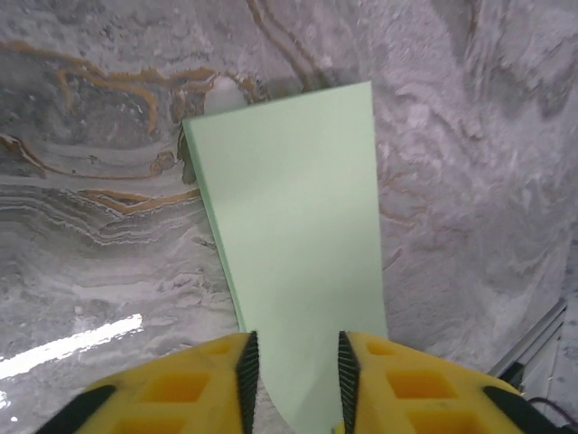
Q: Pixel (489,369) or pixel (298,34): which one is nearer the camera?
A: pixel (298,34)
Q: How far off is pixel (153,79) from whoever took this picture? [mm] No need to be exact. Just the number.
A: 118
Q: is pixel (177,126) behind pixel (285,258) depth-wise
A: No
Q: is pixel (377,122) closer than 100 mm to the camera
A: No
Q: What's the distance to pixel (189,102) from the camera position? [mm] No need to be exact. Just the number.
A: 127
